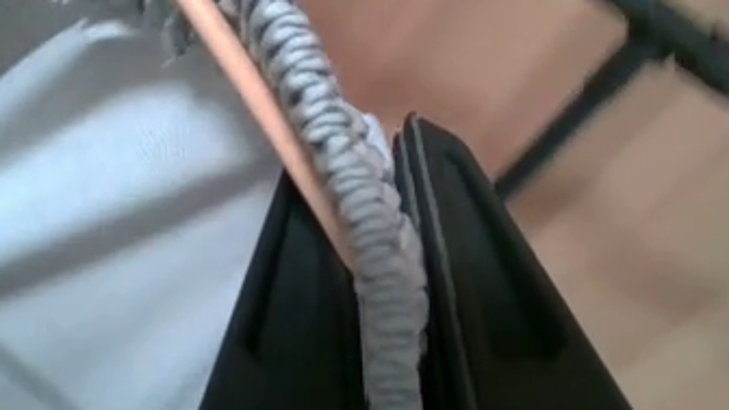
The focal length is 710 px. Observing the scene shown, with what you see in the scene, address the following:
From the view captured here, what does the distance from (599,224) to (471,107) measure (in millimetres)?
208

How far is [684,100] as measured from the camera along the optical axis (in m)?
0.713

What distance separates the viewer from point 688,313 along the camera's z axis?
87.4 centimetres

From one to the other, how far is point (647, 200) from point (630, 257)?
3.20 inches

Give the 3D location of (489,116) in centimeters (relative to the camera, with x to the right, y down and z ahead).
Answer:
(13.3, -9.6, 75.9)

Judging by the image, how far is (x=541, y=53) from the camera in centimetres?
70.6

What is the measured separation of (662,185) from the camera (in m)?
0.775

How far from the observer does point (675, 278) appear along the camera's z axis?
0.846 m

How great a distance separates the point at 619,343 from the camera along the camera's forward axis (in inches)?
36.27

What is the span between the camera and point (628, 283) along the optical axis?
862 millimetres

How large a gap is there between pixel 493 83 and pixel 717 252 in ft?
1.077

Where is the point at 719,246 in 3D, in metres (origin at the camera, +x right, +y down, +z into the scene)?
(0.396, 0.045, 0.809)

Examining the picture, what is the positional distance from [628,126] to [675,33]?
1.232 ft

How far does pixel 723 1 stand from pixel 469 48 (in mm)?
232

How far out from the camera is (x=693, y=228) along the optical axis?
80.0cm

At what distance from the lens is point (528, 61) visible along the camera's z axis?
2.341 feet

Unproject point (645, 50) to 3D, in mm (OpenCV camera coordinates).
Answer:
(155, -86, 394)

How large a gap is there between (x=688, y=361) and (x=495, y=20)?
0.522 m
